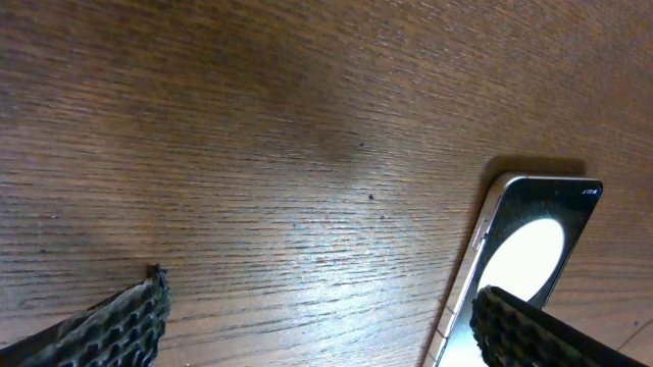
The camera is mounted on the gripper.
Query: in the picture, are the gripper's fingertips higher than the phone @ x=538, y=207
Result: No.
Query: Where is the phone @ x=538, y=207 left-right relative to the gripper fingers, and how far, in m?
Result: 0.093 m to the right.
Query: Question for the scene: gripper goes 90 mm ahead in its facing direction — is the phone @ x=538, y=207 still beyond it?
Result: No.
